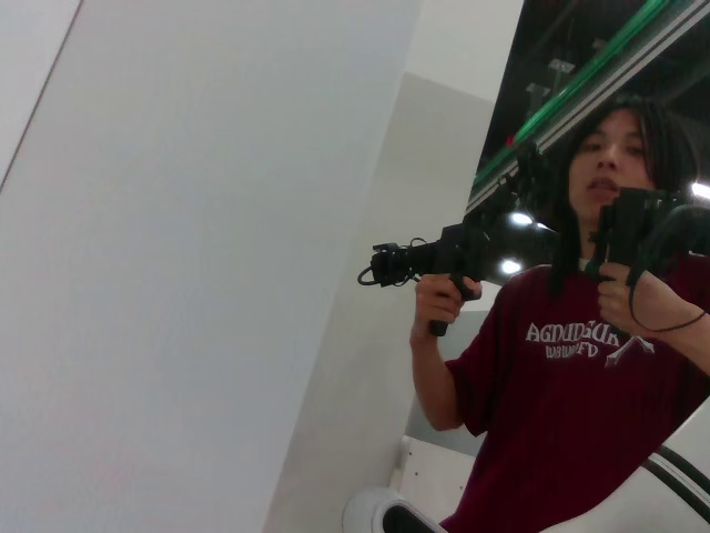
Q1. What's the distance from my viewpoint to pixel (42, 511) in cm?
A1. Approximately 72.0 cm.

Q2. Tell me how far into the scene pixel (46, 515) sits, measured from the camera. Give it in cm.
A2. Its depth is about 72.0 cm.

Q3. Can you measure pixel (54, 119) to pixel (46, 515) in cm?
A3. Roughly 44.3 cm.

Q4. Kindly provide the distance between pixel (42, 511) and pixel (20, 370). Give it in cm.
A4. About 15.1 cm, straight-line.

